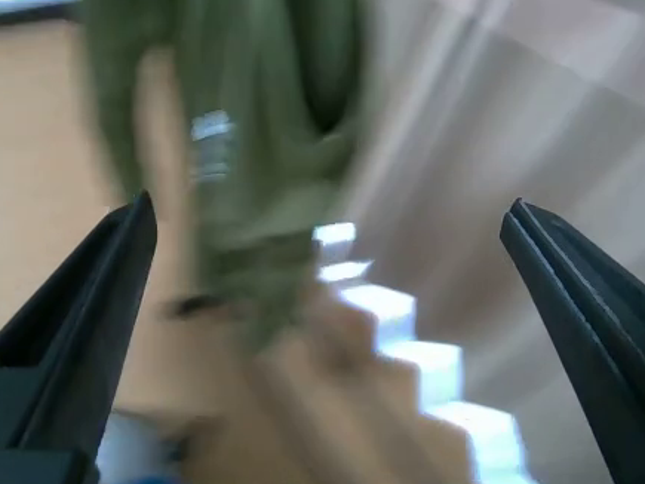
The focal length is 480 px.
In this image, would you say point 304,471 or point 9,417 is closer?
point 9,417

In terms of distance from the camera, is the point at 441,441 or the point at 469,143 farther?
the point at 441,441

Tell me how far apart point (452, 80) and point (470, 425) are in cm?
71.0

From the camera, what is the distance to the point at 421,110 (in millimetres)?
777

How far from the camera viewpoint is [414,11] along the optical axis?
69.5 cm

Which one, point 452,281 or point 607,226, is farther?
point 452,281

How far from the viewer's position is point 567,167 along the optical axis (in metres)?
0.65

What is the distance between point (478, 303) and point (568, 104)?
40.2 centimetres

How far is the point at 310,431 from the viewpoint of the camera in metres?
0.97

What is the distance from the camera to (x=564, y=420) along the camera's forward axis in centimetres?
86.4

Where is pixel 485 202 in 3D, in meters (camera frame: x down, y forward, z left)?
(-0.063, 0.775, -0.260)

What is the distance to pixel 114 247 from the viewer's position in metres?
0.14

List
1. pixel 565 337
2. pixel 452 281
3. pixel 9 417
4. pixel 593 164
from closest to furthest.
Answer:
pixel 9 417 < pixel 565 337 < pixel 593 164 < pixel 452 281

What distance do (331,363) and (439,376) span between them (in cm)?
24.3

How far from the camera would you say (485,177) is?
750 mm

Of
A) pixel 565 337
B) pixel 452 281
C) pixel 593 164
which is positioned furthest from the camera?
pixel 452 281

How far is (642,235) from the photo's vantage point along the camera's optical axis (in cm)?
61.1

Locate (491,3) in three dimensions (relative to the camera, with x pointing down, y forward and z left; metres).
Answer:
(-0.300, 0.608, -0.213)

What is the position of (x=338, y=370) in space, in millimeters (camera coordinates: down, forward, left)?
(277, 1044, -37)

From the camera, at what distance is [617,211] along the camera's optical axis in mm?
622

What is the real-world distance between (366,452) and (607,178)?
2.188 feet

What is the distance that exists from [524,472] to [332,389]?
420 millimetres

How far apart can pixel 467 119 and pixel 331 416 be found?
0.64 meters
